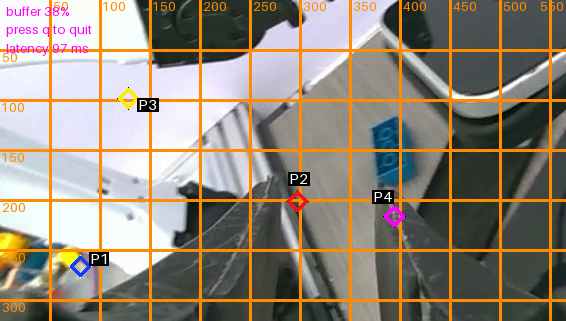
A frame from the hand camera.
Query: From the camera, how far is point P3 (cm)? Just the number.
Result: 74.3
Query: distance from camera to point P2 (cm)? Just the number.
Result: 62.1
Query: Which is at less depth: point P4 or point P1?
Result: point P4
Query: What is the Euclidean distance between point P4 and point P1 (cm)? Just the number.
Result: 78.6
